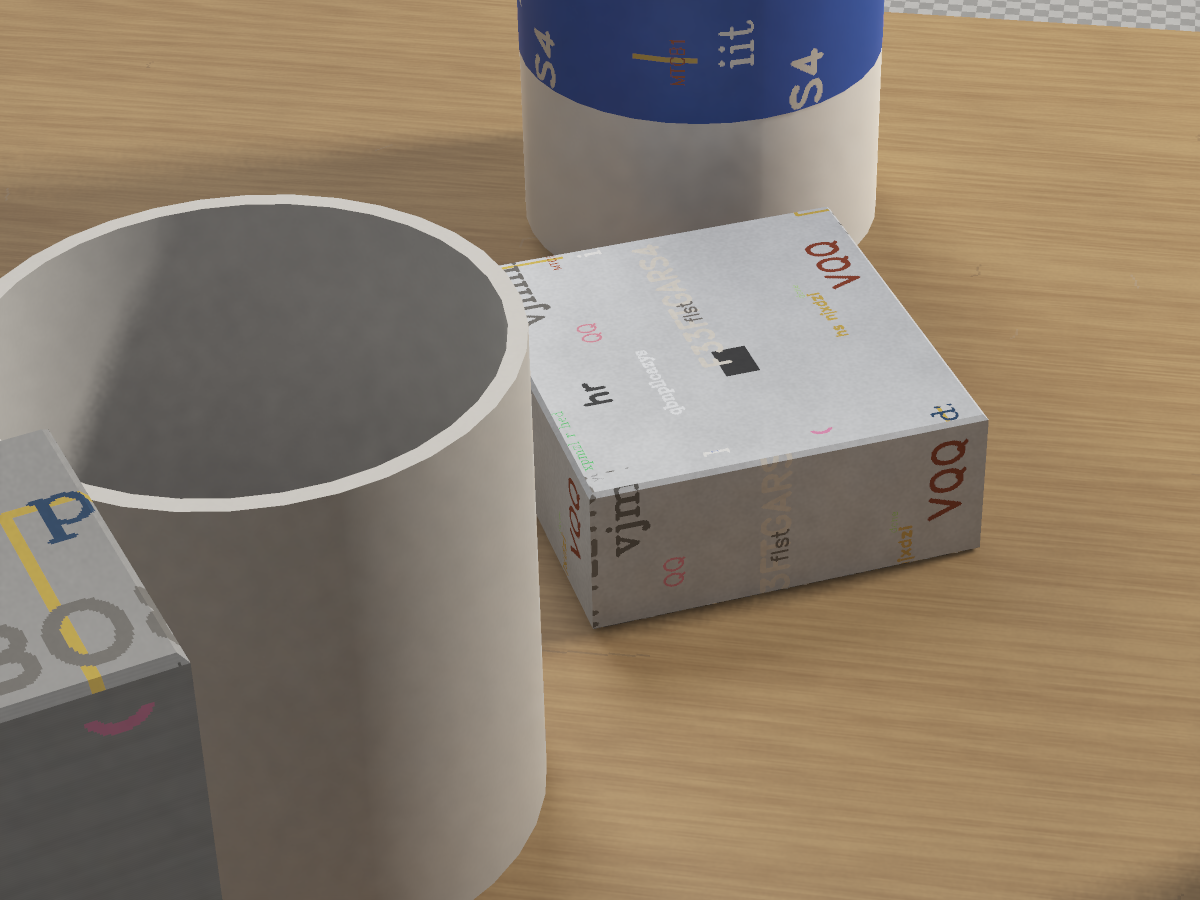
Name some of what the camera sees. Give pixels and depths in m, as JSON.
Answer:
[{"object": "box", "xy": [739, 418], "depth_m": 0.497}]

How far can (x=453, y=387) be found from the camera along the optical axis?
17.87 inches

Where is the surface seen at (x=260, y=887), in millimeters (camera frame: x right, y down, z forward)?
(-50, 65, 422)

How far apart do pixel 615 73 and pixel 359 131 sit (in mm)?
103

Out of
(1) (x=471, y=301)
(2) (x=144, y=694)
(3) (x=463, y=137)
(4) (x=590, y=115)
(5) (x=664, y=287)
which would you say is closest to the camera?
(2) (x=144, y=694)

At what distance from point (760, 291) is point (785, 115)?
0.168 ft

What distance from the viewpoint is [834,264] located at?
539 mm

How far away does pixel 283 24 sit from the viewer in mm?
691

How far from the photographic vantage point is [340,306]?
45.9cm

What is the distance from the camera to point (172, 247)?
0.45 m

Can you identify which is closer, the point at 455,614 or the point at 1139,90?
the point at 455,614

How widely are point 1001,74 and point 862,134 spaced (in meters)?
0.09

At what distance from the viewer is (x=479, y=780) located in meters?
0.43

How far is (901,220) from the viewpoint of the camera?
0.61m

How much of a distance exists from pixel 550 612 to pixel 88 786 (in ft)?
0.91

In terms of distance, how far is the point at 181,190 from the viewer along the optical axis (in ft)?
2.06

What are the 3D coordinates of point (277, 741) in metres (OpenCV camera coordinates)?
(-0.046, 0.042, 0.406)
